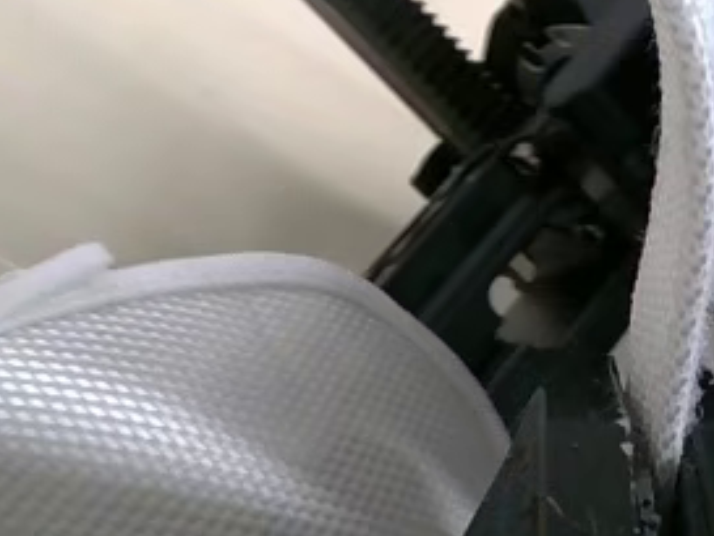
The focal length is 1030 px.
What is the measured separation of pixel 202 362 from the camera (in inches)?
4.05

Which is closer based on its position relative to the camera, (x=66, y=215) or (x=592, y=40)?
(x=592, y=40)

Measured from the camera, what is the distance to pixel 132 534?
9.0cm

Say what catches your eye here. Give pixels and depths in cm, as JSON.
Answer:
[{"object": "white strap", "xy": [681, 129], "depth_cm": 8.3}]

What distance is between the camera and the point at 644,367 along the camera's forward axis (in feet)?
0.25

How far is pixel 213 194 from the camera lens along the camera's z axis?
0.739ft

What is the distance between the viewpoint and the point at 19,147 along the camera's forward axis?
20.7 centimetres

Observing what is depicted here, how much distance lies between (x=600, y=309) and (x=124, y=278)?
0.193 feet

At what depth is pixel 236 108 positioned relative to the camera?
0.826 ft

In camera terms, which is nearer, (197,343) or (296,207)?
(197,343)

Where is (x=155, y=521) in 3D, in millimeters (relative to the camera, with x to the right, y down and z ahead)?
(-17, 22, 91)

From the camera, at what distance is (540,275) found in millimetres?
143

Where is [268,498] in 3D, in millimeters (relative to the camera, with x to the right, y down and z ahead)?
(-8, 21, 96)

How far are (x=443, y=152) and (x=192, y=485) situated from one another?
8.4 cm

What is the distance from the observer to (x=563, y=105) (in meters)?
0.12

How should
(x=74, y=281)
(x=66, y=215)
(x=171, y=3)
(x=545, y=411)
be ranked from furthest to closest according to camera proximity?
1. (x=171, y=3)
2. (x=66, y=215)
3. (x=74, y=281)
4. (x=545, y=411)
